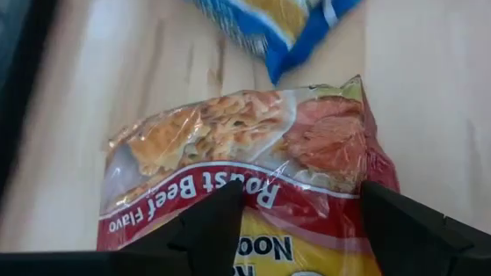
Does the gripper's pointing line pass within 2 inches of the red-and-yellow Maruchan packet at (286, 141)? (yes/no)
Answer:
yes
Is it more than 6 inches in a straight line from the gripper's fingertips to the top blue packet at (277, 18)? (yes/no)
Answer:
no
